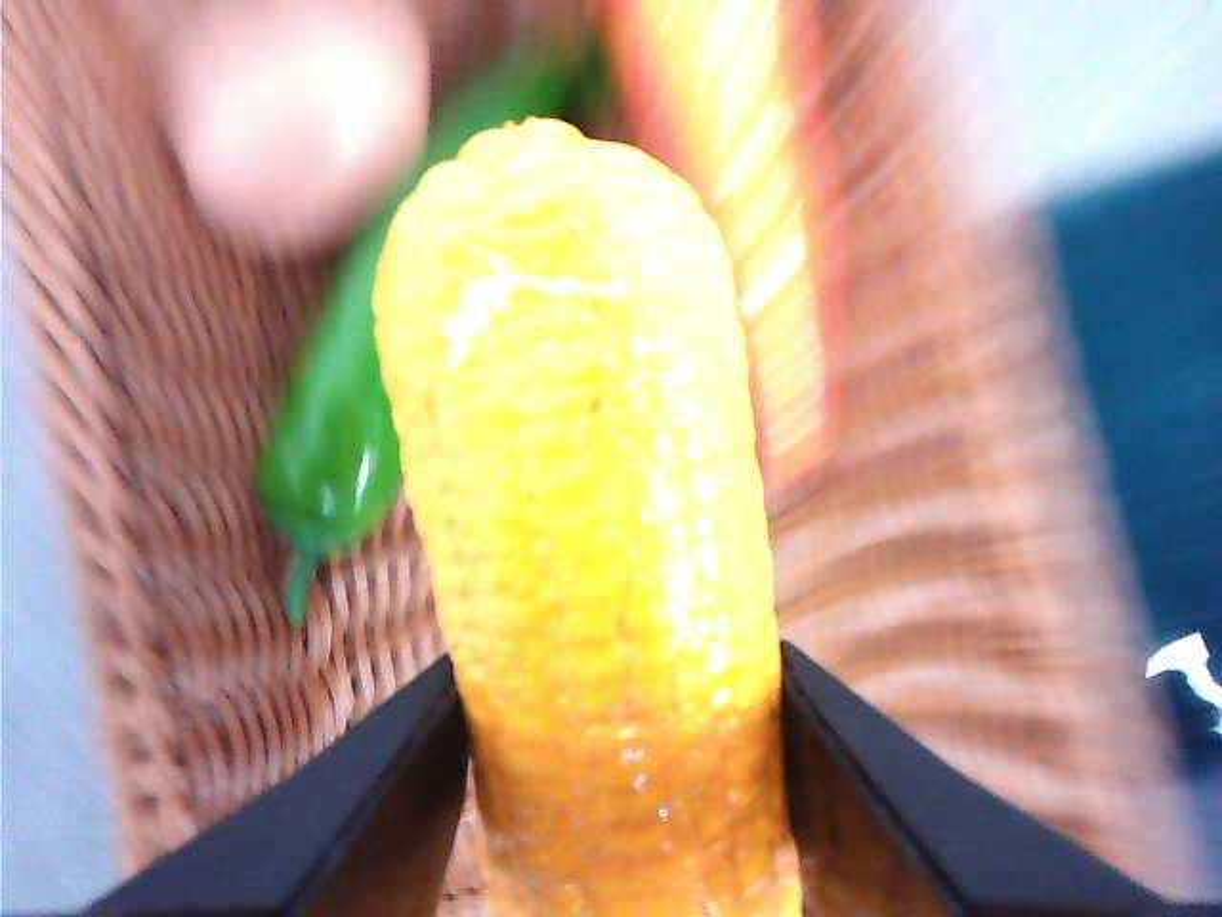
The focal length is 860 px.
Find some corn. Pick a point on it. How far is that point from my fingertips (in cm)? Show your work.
Where the fingertips would meet: at (632, 668), depth ≈ 12.3 cm
Corn: at (583, 554), depth ≈ 8.9 cm
Forward = object depth - fingertip depth = 8.9 - 12.3 = -3.4 cm
Right of the fingertips ≈ -0.5 cm
Down from the fingertips ≈ -2.0 cm
Distance = sqrt(forward^2 + right^2 + down^2) = sqrt((-3.4)^2 + (-0.5)^2 + (-2.0)^2) = 4.0 cm
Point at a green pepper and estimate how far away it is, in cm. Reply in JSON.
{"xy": [340, 432], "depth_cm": 19.6}
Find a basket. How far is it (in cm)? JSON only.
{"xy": [153, 575], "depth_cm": 17.4}
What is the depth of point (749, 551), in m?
0.099
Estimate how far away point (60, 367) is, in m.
0.169
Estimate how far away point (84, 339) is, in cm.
17.1
